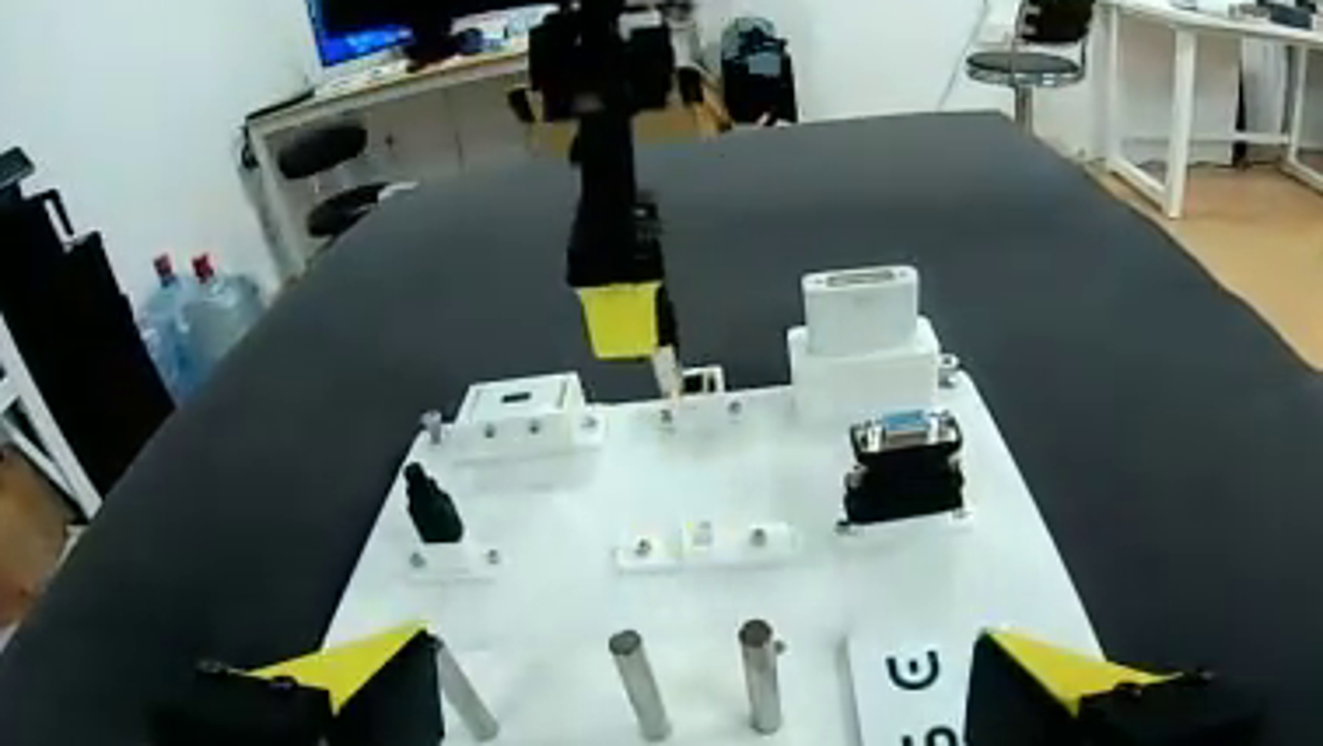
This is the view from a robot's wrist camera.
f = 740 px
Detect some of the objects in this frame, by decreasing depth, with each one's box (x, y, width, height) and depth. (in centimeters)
black stool: [276, 123, 112, 122]; 194.4 cm
metal peg: [434, 644, 66, 98]; 18.0 cm
metal peg: [609, 630, 63, 112]; 16.5 cm
metal peg: [738, 620, 42, 115]; 16.4 cm

